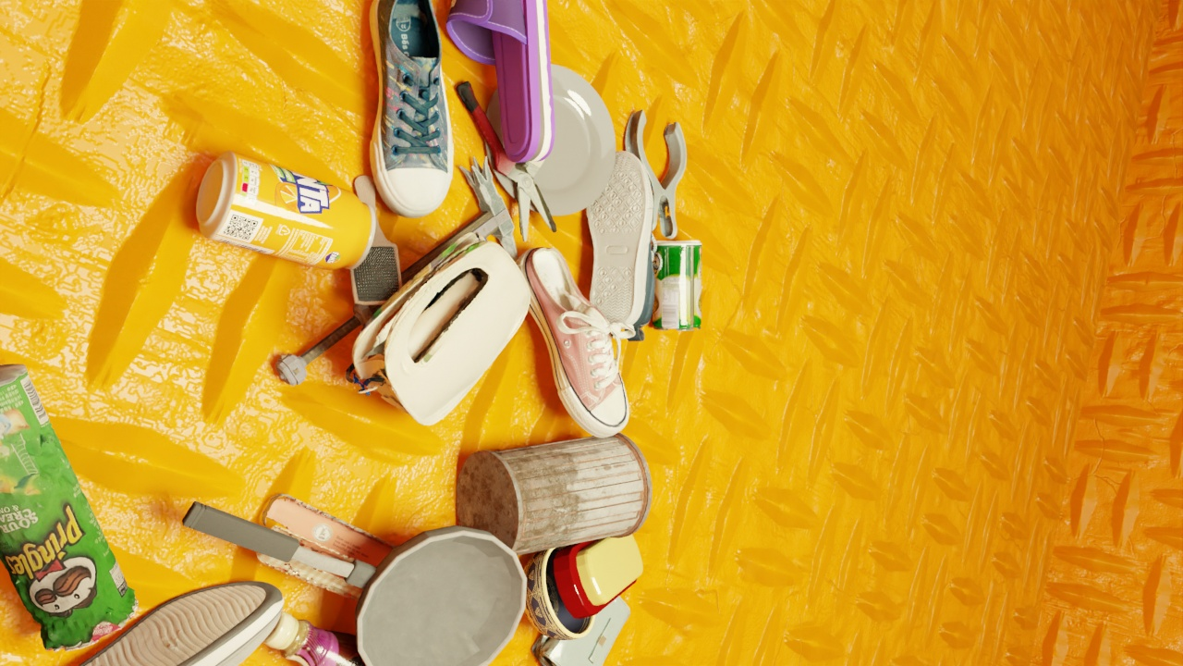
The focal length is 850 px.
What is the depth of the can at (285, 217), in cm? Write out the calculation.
Edges: (197, 189), (371, 240)
True span across the view ≈ 16.6 cm
Apparent span = √((371 - 197)² + (240 - 189)²) = 181 px
Distance from the camera = focal length · true span / apparent span = 850 · 16.6 / 181 = 78.0 cm
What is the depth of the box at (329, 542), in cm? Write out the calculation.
Edges: (264, 512), (377, 565)
True span across the view ≈ 12.6 cm
Apparent span = √((377 - 264)² + (565 - 512)²) = 125 px
Distance from the camera = focal length · true span / apparent span = 850 · 12.6 / 125 = 85.7 cm
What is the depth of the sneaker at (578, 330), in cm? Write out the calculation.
Edges: (554, 247), (617, 433)
True span across the view ≈ 22.7 cm
Apparent span = √((617 - 554)² + (433 - 247)²) = 196 px
Distance from the camera = focal length · true span / apparent span = 850 · 22.7 / 196 = 98.4 cm
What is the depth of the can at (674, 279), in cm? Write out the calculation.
Edges: (678, 240), (676, 330)
True span across the view ≈ 12.2 cm
Apparent span = √((678 - 676)² + (330 - 240)²) = 90 px
Distance from the camera = focal length · true span / apparent span = 850 · 12.2 / 90 = 115.2 cm
